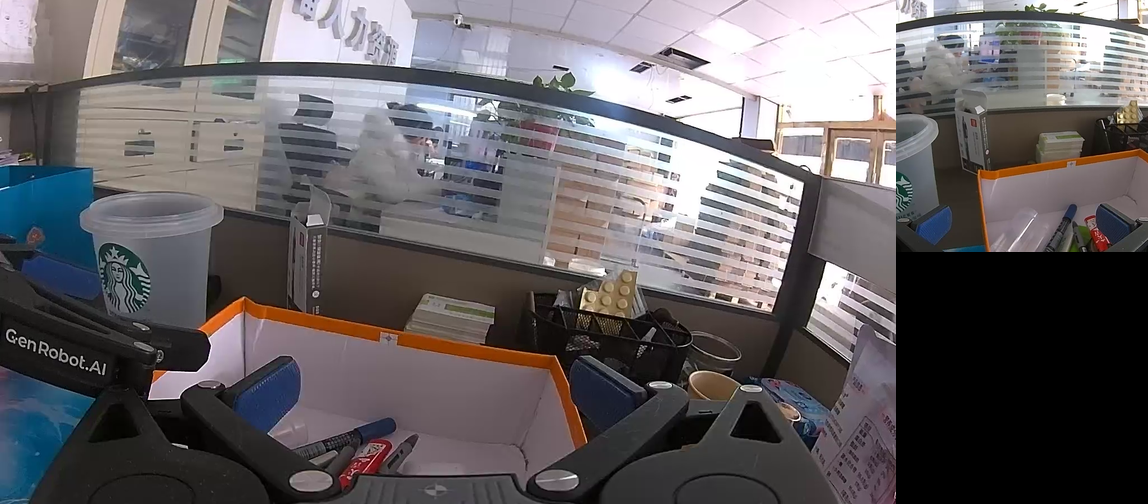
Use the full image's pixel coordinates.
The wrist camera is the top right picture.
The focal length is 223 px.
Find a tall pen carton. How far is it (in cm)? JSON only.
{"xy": [974, 140], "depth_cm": 44.1}
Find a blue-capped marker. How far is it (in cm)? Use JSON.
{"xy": [1058, 234], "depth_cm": 31.1}
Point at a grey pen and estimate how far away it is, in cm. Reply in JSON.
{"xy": [1081, 243], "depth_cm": 28.0}
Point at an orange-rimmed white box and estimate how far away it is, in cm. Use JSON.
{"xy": [1063, 163], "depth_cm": 33.3}
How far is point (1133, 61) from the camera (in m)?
0.488
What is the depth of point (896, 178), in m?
0.240
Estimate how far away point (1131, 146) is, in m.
0.466
